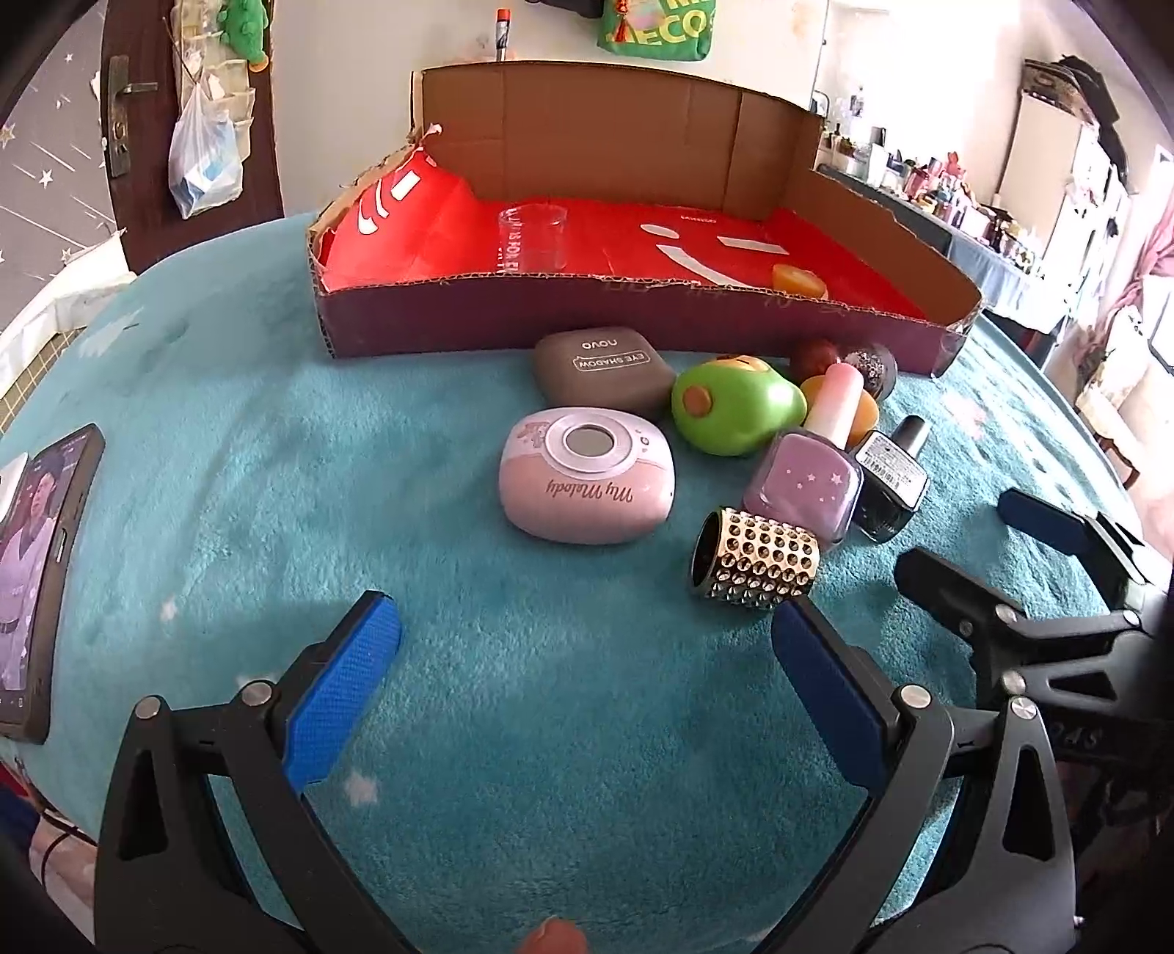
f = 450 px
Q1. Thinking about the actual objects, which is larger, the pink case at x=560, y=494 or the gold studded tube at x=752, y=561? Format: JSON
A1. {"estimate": "pink case"}

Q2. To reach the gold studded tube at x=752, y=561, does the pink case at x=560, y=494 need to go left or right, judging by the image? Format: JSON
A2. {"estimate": "right"}

